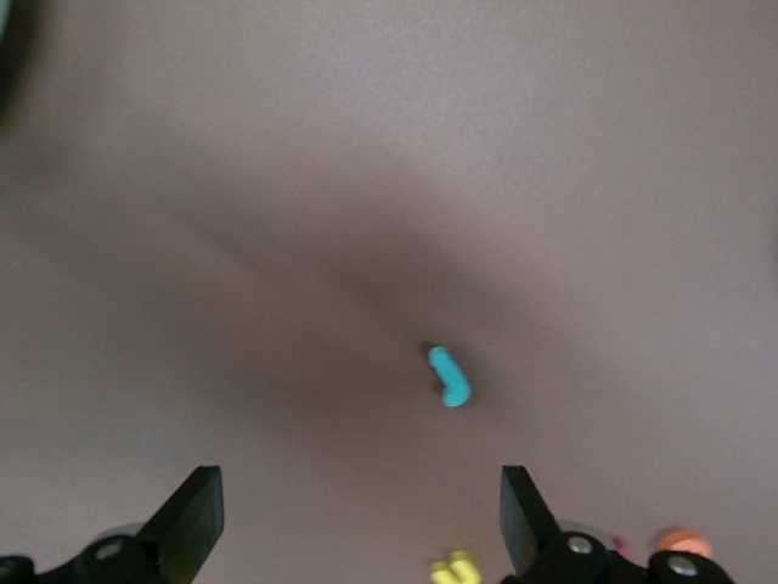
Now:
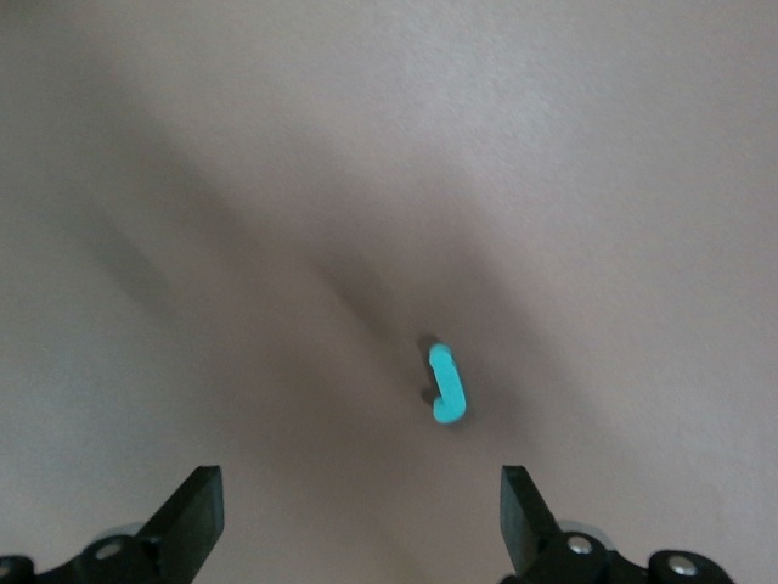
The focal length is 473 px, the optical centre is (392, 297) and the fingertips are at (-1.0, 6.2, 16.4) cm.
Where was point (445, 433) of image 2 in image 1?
[455, 414]
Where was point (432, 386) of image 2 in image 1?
[437, 380]
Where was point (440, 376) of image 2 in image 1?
[444, 372]
